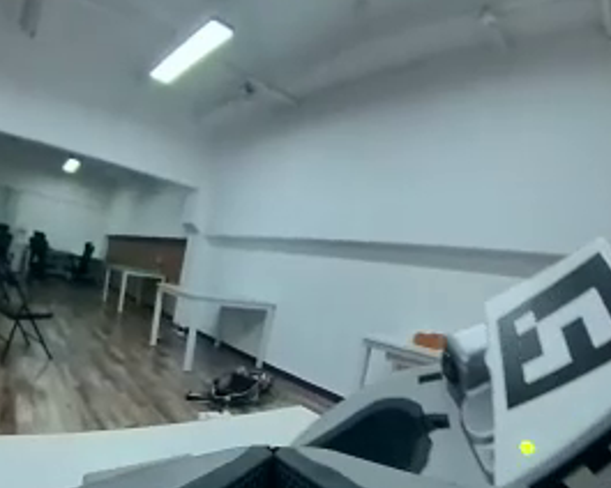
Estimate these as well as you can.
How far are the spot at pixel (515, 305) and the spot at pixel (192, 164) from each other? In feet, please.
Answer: about 16.1 feet
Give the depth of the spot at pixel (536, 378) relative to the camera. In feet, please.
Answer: about 0.3 feet
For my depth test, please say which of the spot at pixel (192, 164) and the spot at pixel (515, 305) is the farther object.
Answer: the spot at pixel (192, 164)
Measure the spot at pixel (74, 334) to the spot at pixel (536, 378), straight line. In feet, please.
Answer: about 13.3 feet
